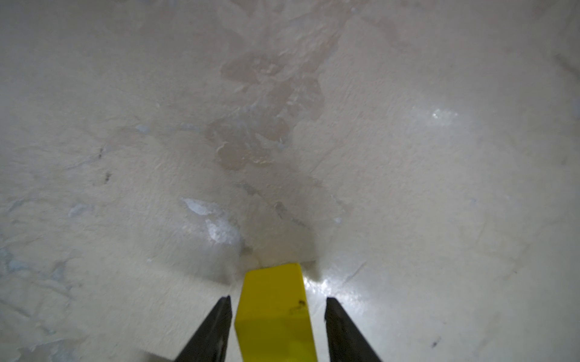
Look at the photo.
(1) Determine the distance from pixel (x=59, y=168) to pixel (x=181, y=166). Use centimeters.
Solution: Around 6.0 cm.
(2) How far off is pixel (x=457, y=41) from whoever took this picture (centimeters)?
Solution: Looks like 9.1 cm.
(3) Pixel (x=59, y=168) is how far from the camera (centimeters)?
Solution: It's about 9.9 cm away.
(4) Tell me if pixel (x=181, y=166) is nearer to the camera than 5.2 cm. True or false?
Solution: false
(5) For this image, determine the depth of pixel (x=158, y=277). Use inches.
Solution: Depth: 4.3 in.
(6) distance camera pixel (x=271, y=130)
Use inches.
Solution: It's about 3.8 in away.
